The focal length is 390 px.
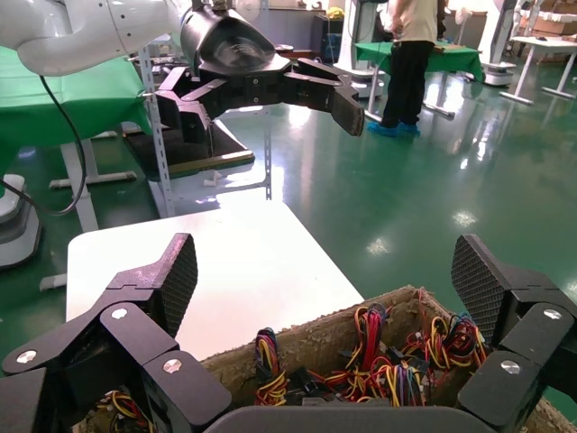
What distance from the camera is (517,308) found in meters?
0.102

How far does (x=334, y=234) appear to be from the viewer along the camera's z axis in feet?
6.955

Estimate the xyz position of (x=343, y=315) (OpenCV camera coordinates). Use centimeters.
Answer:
(6.2, 11.0, 43.3)

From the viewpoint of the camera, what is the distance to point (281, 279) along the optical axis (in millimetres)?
862

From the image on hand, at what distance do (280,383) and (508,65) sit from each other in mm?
5442

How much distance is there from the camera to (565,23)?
4.494m

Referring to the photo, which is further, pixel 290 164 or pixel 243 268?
pixel 290 164

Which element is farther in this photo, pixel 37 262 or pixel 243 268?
pixel 37 262

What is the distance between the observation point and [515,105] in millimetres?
4014

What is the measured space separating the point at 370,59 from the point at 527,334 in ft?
11.700

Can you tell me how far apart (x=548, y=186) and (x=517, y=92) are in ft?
7.239

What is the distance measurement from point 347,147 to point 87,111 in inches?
79.87

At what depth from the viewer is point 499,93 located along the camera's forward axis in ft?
14.216

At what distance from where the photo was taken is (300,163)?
286.3 centimetres

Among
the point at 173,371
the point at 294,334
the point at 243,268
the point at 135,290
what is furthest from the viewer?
the point at 243,268

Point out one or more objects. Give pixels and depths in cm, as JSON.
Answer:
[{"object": "white table", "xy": [221, 262], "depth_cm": 91.7}]

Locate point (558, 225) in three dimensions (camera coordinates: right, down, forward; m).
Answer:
(1.540, 0.055, 2.188)

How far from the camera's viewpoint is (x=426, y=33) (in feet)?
9.245
